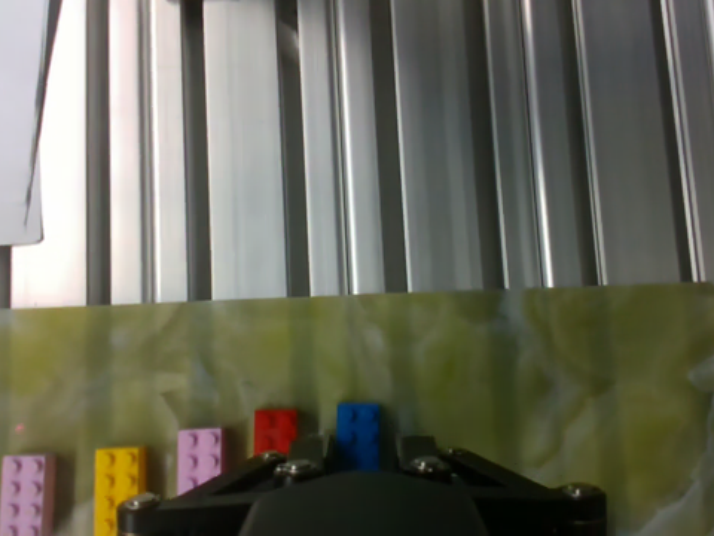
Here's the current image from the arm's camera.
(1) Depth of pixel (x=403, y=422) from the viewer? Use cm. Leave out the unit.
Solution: 26.5
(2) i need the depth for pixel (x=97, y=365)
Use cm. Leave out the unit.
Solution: 26.9
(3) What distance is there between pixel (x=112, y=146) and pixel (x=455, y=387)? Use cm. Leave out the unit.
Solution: 17.1
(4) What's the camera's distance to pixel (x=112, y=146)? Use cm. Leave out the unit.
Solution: 28.1
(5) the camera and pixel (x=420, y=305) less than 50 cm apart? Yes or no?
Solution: Yes
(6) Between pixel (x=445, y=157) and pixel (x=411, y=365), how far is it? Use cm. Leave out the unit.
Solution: 8.7
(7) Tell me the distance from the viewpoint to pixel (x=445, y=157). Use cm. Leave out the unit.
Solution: 27.9
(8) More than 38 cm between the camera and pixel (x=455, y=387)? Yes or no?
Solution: No
